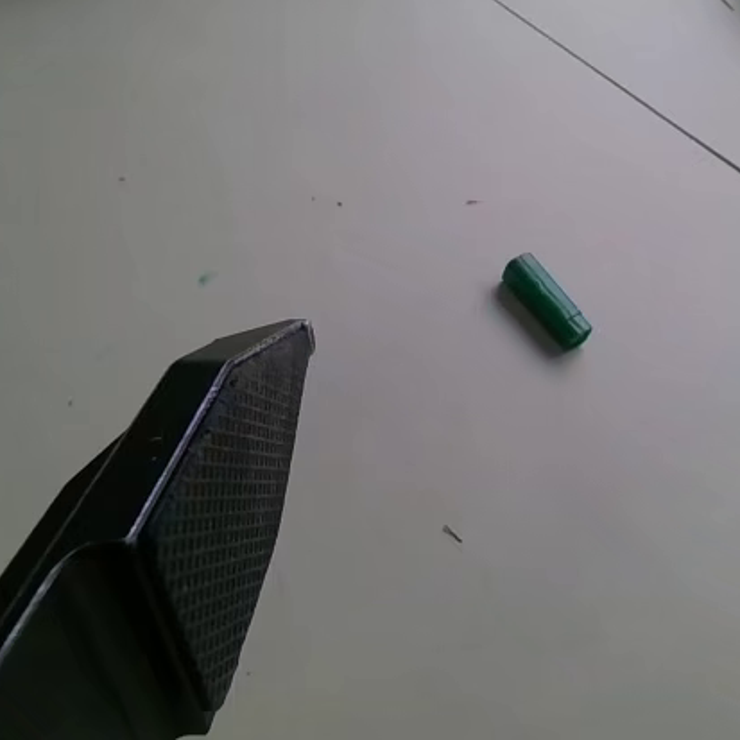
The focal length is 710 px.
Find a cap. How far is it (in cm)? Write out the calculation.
Pixel: (543, 300)
Edge pixels: (510, 261), (583, 342)
Apparent span = sqrt((583 - 510)^2 + (342 - 261)^2) = 109 px
Physical span: about 3.4 cm
Distance from the camera = focal length * physical span / apparent span = 710 * 3.4 / 109 = 22.1 cm
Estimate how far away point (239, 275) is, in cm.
20.2
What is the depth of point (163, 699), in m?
0.065
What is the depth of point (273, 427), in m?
0.087
